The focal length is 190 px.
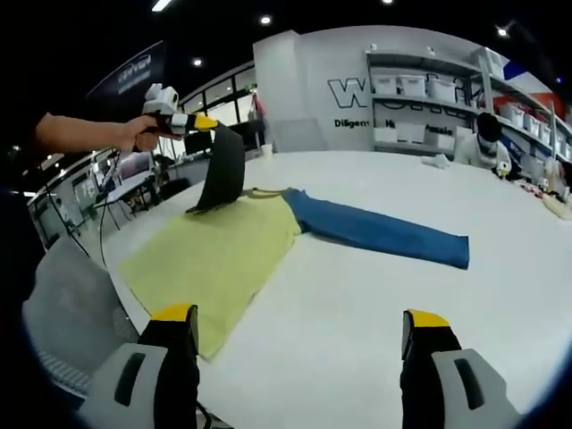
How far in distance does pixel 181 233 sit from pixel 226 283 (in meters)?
0.231

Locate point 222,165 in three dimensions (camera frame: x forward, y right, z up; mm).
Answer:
(364, -157, 123)

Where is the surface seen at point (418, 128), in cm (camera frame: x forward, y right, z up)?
(169.6, 145.0, 113.8)

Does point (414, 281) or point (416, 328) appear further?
point (414, 281)

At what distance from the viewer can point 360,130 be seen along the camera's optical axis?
7.594ft

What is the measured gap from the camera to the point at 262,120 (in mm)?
2480

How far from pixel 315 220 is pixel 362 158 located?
65.1cm

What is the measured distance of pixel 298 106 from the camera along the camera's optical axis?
2.313 meters

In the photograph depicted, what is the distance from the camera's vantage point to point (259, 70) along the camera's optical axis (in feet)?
7.082

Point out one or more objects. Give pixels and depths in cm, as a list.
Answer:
- white table [374,314]: 17.2 cm
- blue sleeve [384,231]: 29.4 cm
- black sleeve [223,171]: 37.7 cm

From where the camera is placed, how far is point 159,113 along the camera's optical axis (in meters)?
0.253

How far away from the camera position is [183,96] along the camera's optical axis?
11.096 ft

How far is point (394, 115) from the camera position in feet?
6.559

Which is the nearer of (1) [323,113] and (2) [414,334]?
(2) [414,334]

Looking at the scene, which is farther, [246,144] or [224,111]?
[224,111]

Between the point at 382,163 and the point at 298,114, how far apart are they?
2.107 metres

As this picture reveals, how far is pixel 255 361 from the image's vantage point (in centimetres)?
14.1

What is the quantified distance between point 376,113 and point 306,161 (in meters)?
2.001
